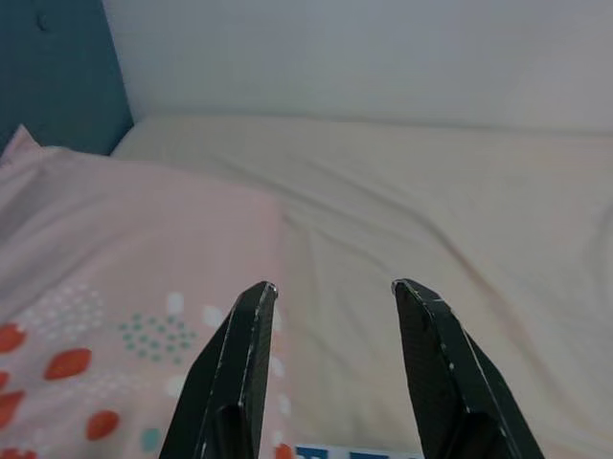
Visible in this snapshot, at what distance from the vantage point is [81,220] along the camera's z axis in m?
0.416

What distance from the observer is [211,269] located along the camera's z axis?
0.410 m

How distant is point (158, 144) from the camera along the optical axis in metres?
0.809

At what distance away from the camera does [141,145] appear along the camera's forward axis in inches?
31.60

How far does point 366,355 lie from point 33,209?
415 millimetres

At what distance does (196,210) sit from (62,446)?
27.9 centimetres

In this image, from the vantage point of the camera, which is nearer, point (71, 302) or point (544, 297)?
point (71, 302)

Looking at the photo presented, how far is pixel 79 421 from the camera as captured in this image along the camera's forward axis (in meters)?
0.263

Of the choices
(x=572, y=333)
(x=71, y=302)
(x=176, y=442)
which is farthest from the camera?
(x=572, y=333)

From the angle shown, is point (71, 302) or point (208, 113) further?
point (208, 113)

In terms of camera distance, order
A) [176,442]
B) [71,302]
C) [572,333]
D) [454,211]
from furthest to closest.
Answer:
[454,211] > [572,333] > [71,302] > [176,442]

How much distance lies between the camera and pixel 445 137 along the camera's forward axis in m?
0.904

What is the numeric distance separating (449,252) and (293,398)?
0.343m

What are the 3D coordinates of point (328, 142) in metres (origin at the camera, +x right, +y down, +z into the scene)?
(0.041, -0.189, 0.846)

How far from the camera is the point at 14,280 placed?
0.350m

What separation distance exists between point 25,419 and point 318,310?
1.101 ft

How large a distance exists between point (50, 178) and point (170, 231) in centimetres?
17.4

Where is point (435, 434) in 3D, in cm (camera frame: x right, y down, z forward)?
(2.5, 4.1, 7.8)

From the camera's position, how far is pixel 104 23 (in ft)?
2.482

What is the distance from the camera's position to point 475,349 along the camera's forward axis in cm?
7.8

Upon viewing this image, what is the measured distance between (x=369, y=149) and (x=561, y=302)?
0.460m

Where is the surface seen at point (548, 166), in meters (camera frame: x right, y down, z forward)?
(0.522, -0.139, 0.847)
